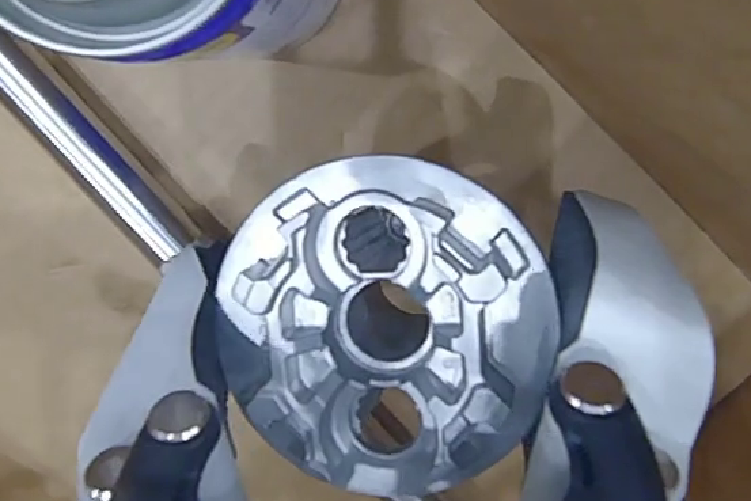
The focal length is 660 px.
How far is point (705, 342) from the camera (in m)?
0.091
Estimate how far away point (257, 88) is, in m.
0.175
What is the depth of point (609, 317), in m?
0.094
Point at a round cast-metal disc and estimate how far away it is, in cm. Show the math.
Pixel: (492, 326)
Opposite edges: (328, 482), (443, 168)
Apparent span = √((443 - 328)² + (482 - 168)²) = 334 px
Real span ≈ 5.4 cm
Depth = focal length × real span / apparent span = 660 × 5.4 / 334 = 10.7 cm
